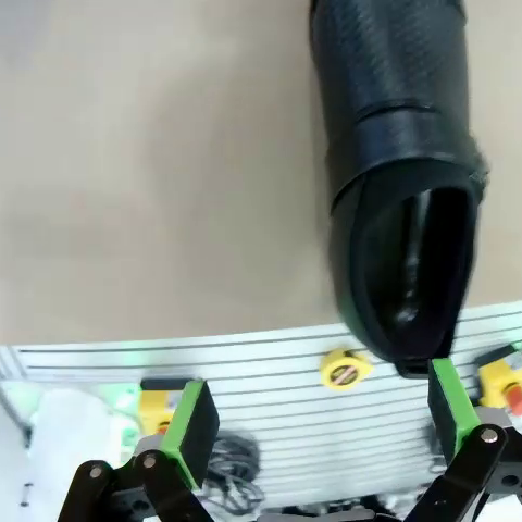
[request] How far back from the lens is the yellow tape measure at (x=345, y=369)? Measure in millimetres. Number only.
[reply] 498
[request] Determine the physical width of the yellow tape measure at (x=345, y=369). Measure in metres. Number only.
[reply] 0.061
